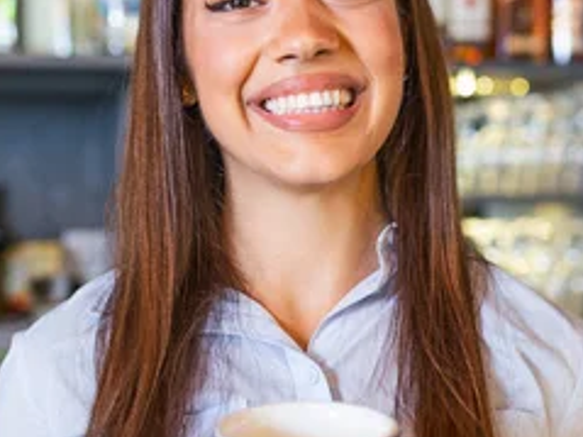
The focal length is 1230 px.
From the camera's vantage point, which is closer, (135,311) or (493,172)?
(135,311)

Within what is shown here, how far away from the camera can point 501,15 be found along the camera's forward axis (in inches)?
81.2

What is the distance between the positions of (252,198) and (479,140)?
110cm

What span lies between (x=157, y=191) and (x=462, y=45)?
1094mm

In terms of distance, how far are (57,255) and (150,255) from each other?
1.15m

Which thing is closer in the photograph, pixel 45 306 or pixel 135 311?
pixel 135 311

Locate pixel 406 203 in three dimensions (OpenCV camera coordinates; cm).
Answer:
(10, -1, 108)

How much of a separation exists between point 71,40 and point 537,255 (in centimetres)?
85

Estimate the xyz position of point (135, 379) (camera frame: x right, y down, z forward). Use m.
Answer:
(-0.12, 0.13, 0.97)

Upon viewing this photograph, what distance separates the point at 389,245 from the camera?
107cm

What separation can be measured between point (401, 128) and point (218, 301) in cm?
22

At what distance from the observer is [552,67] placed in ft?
6.58

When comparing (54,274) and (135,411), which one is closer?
(135,411)

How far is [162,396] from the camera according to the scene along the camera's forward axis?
98 cm

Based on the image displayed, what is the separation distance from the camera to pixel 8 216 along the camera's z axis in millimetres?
2204

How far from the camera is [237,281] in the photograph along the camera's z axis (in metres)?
1.06

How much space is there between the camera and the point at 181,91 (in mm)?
1028

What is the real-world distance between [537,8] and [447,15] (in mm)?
152

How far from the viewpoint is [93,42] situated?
198 centimetres

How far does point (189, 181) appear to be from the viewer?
104 centimetres

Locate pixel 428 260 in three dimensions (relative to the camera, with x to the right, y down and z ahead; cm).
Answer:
(12, 4, 105)
